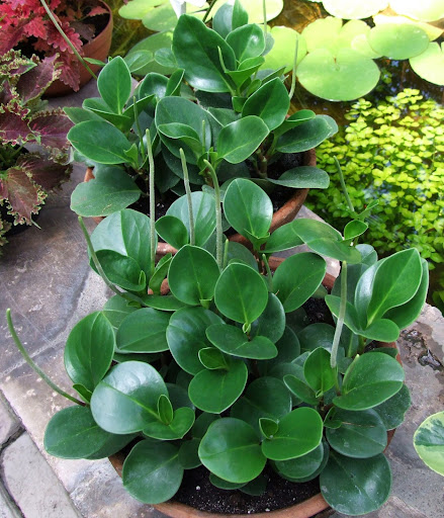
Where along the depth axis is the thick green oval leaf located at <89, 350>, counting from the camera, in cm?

71.3 cm

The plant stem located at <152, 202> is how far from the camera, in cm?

76.0 cm

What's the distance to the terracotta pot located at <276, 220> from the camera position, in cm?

92.3 cm

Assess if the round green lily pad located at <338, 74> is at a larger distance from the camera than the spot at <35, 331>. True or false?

True

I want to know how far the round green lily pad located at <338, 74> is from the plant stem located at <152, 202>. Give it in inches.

28.1 in

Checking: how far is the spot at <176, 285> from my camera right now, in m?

0.731 m

